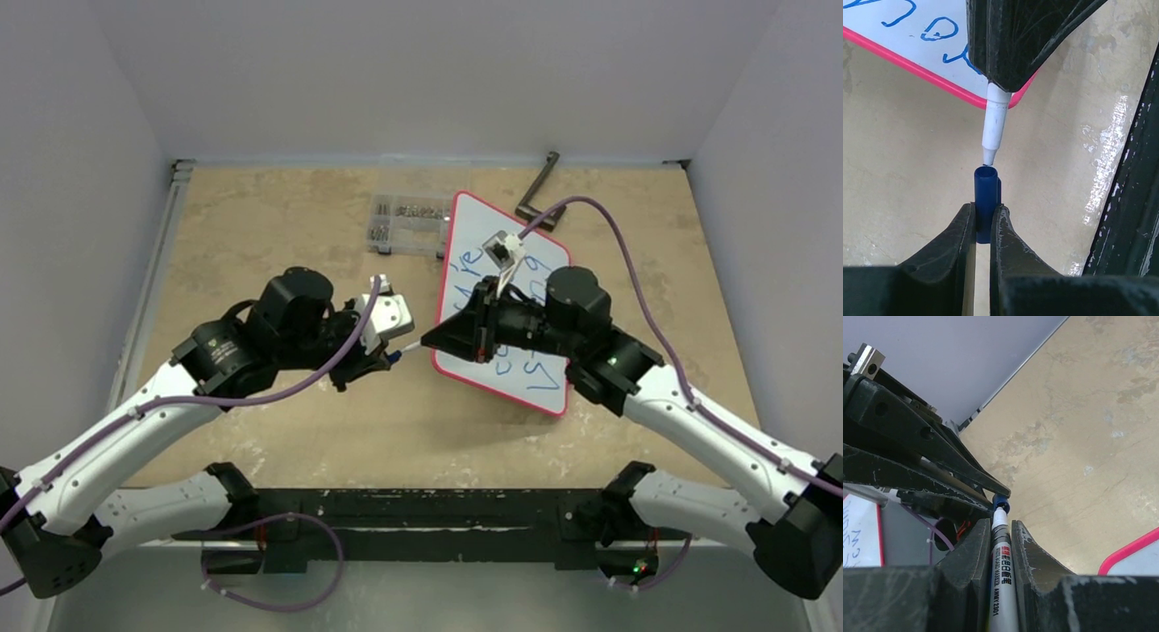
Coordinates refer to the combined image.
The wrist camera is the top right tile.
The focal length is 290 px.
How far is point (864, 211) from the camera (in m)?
0.37
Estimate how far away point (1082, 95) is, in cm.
37.6
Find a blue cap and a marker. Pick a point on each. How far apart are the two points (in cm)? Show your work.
Blue cap: at (986, 185), depth ≈ 13.1 cm
Marker: at (994, 128), depth ≈ 11.9 cm
Difference in the image plane ≈ 2.5 cm
Depth difference = 13.1 − 11.9 = 1.2 cm
Straight-line distance = √(difference in the image plane² + depth difference²) = √(2.5² + 1.2²) = 2.8 cm
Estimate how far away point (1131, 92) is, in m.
0.38
